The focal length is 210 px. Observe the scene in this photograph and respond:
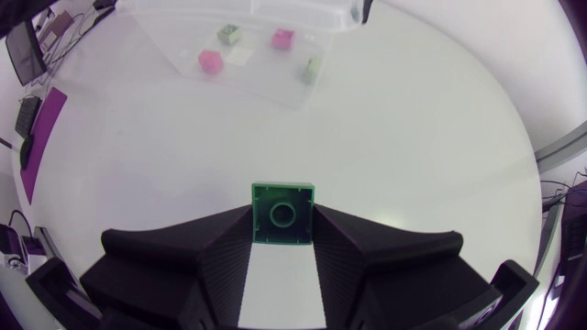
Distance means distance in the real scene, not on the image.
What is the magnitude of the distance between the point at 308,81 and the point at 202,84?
6.76 inches

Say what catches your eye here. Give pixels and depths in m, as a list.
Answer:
- container [303, 96]: 0.290 m
- green brick [282, 214]: 0.106 m

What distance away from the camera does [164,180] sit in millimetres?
251

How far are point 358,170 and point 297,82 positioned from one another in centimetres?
13.5

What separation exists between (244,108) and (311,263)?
0.222m

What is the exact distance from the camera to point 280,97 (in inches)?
11.40

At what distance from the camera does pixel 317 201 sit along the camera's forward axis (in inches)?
9.62

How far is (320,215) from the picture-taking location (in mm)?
85

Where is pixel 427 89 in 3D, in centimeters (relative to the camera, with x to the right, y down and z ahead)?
(26.1, -11.9, 30.4)

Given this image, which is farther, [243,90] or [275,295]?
[243,90]

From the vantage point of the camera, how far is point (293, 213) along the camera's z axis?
10.4 cm

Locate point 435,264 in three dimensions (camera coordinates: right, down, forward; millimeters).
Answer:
(38, 28, 37)

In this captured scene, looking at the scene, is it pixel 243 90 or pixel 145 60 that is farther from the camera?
pixel 145 60

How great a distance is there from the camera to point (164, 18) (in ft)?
0.530

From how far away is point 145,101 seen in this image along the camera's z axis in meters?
0.294

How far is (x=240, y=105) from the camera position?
11.28 inches

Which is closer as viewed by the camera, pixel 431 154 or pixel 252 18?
pixel 252 18

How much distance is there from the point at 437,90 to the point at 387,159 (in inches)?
7.92
